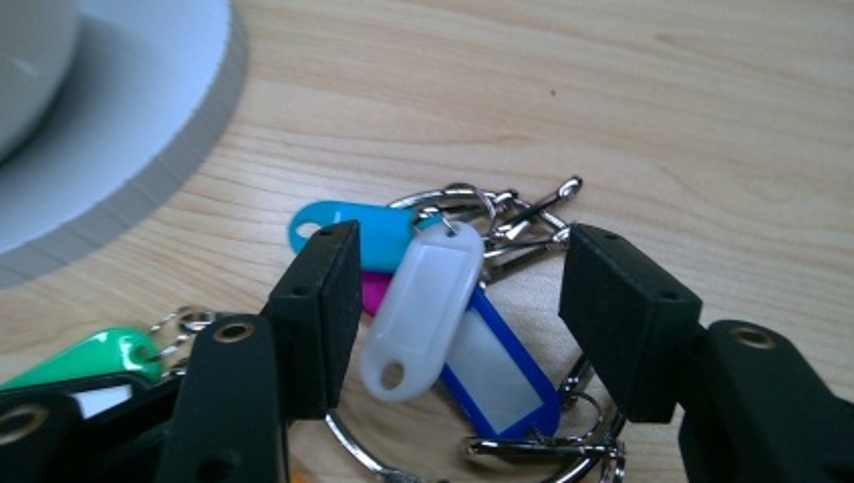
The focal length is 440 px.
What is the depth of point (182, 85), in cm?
14.4
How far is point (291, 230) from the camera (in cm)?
12.6
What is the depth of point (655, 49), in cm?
16.7
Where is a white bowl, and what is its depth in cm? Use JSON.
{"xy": [37, 21], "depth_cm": 10.7}
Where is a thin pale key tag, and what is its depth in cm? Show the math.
Location: (425, 302)
Opposite edges: (386, 399), (457, 221)
Apparent span = √((457 - 386)² + (399 - 221)²) = 192 px
True span ≈ 4.8 cm
Depth = focal length · true span / apparent span = 440 · 4.8 / 192 = 11.0 cm
